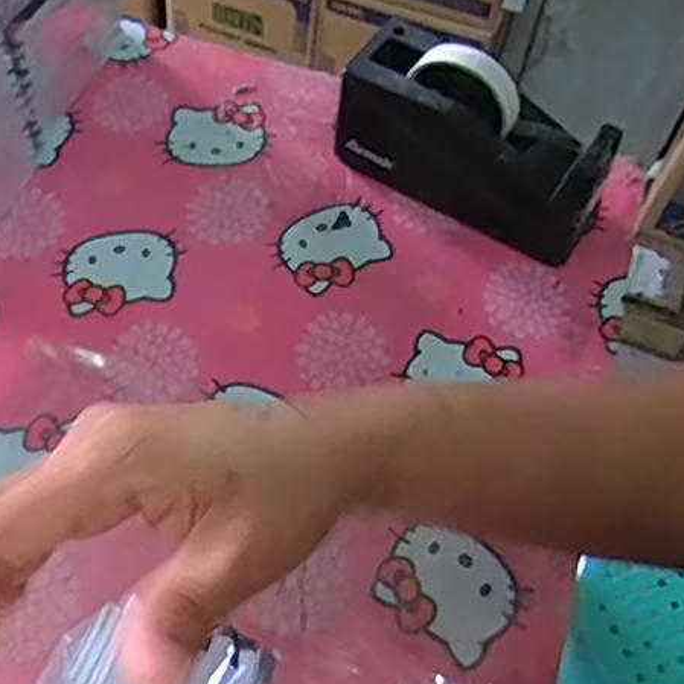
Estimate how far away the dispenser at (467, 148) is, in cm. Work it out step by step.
Edge pixels: (342, 72), (599, 202)
Actual size ≈ 21.4 cm
Size in pixels = √((599 − 342)² + (202 − 72)²) = 288 px
Focal length ≈ 890 px
Distance from the camera = focal length × actual size / size in pixels = 890 × 21.4 / 288 = 66.1 cm
